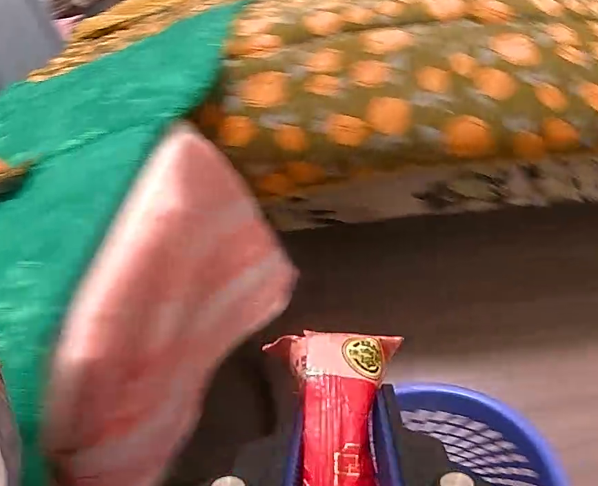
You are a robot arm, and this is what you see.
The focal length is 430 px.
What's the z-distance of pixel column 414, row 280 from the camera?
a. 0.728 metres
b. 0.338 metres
a
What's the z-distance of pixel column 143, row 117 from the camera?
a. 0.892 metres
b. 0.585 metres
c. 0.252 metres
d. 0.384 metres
d
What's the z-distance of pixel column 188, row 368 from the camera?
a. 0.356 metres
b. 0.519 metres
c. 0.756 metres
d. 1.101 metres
a
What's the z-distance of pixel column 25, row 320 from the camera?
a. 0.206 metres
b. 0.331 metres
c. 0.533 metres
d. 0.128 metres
a
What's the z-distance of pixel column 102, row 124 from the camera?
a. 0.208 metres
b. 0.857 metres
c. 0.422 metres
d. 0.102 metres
c
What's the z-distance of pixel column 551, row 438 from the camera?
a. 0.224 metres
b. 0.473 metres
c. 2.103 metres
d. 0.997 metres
b
